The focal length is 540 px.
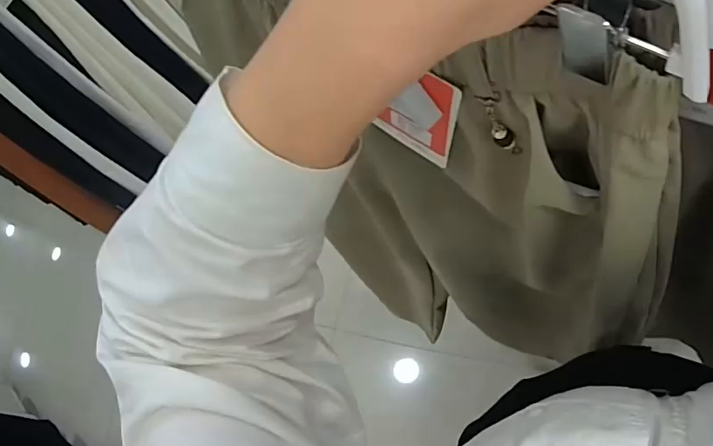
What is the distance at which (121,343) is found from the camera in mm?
249

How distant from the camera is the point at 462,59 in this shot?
0.729ft

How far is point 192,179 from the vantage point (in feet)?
0.665

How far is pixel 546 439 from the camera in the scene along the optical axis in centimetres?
24.5

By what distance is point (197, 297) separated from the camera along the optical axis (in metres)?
0.225

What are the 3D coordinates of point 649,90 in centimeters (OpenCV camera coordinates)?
(10.4, -4.7, 16.7)

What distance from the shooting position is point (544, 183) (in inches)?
11.10

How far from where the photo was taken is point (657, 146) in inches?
7.93

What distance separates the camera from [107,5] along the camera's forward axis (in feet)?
4.032

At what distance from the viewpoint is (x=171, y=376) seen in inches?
9.36
